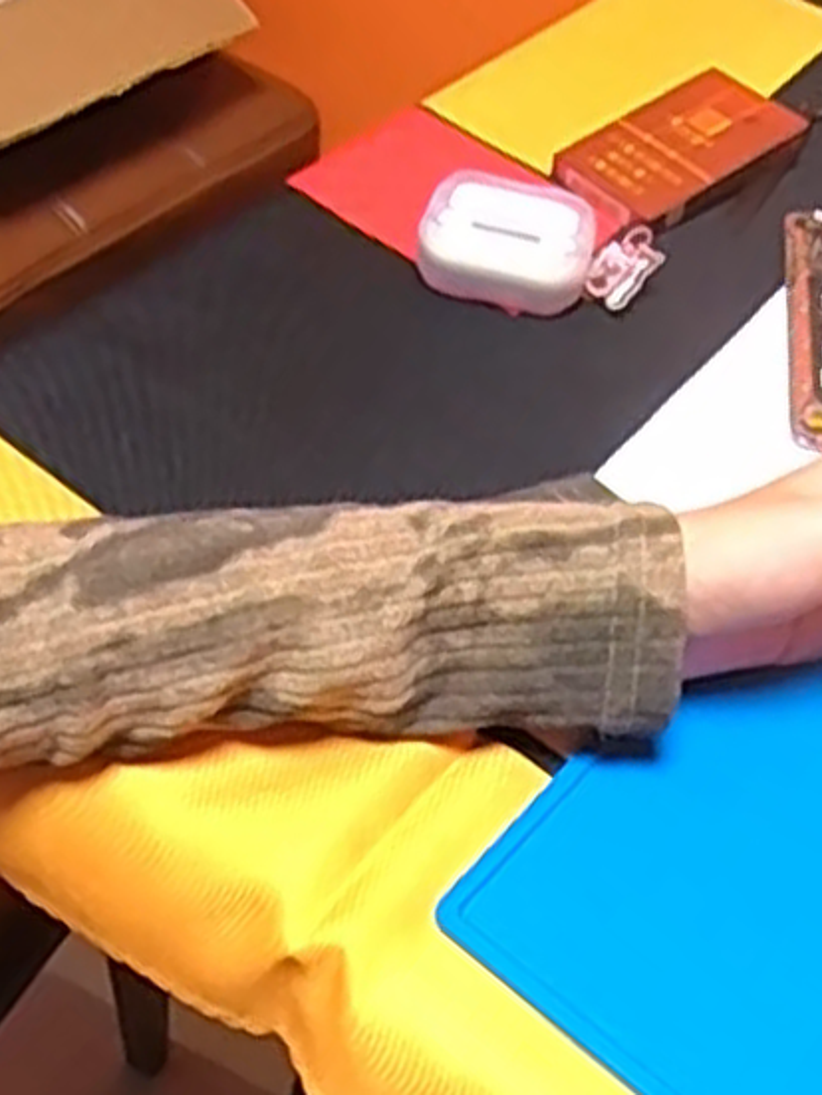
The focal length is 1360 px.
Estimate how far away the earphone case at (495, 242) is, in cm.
52.3
